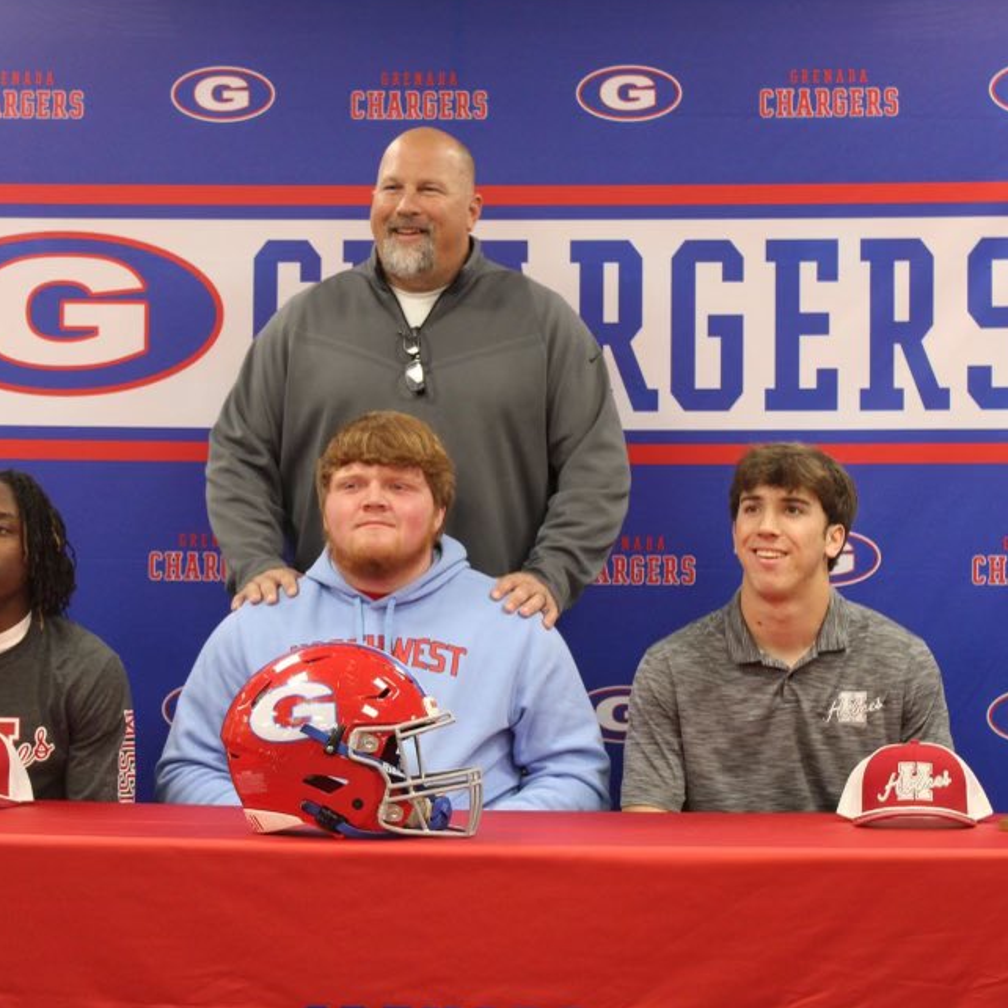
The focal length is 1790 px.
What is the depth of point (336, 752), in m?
2.12
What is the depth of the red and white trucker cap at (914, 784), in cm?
235.2
